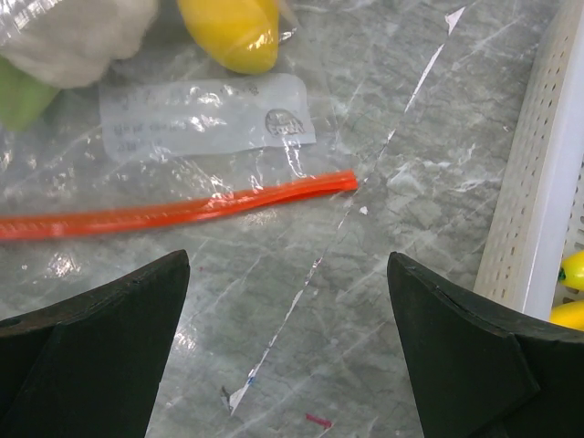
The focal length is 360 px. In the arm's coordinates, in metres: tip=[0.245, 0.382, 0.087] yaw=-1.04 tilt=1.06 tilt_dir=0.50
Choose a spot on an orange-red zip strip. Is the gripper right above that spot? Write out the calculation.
Orange-red zip strip: pixel (152, 216)
Going straight down, the gripper lands at: (284, 268)
Offset right in the picture ≈ -0.082 m
Offset up in the picture ≈ 0.032 m
Picture right, in the arm's axes = (cos(yaw), sin(yaw)) = (cos(-1.04), sin(-1.04)) = (0.506, -0.862)
Picture up, in the arm's axes = (-sin(yaw), cos(yaw)) = (0.862, 0.506)
Move = offset right × picture right + offset up × picture up = -0.082 × (0.506, -0.862) + 0.032 × (0.862, 0.506) = (-0.014, 0.087) m
Target = tip + move = (0.245, 0.382) + (-0.014, 0.087) = (0.231, 0.469) m
Length of the move = √((-0.014)² + 0.087²) = 0.088 m
Lined up (within 0.02 m)? 0.088 ≥ 0.02, so no
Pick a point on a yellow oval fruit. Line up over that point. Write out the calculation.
Yellow oval fruit: pixel (235, 31)
Going straight down, the gripper lands at: (284, 268)
Offset right in the picture ≈ -0.032 m
Offset up in the picture ≈ 0.141 m
Picture right, in the arm's axes = (cos(yaw), sin(yaw)) = (cos(-1.04), sin(-1.04)) = (0.506, -0.862)
Picture up, in the arm's axes = (-sin(yaw), cos(yaw)) = (0.862, 0.506)
Move = offset right × picture right + offset up × picture up = -0.032 × (0.506, -0.862) + 0.141 × (0.862, 0.506) = (0.105, 0.099) m
Target = tip + move = (0.245, 0.382) + (0.105, 0.099) = (0.350, 0.481) m
Length of the move = √(0.105² + 0.099²) = 0.144 m
Lined up before the move (within 0.02 m)? 0.144 ≥ 0.02, so no
